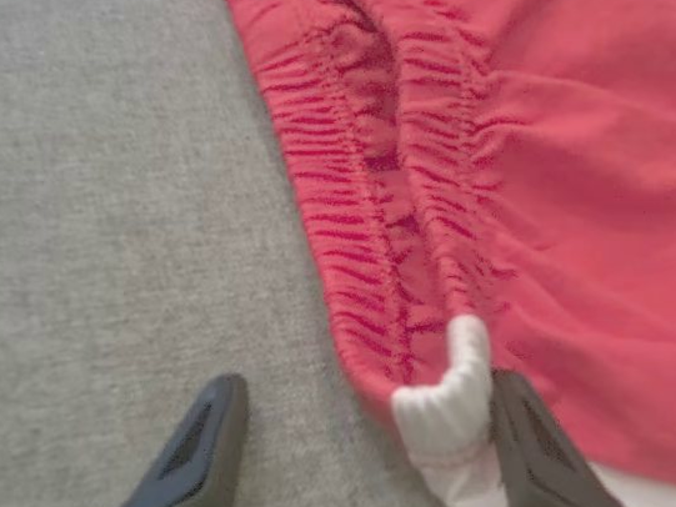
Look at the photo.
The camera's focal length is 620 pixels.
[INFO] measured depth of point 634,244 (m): 0.129
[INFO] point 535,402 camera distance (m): 0.091
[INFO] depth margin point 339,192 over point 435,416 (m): 0.030
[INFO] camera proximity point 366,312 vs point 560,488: point 560,488
